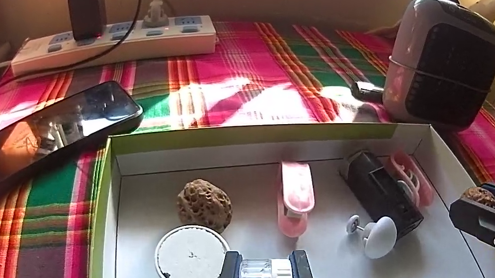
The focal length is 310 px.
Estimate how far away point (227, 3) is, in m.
0.422
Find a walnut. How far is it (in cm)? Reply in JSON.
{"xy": [205, 205], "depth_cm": 15.3}
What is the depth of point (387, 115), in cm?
28.7
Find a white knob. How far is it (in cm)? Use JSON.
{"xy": [378, 237], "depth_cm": 16.2}
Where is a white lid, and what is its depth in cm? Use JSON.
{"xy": [189, 262], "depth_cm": 12.5}
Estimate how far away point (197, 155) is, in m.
0.191
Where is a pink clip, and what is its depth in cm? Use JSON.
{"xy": [295, 197], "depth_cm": 16.7}
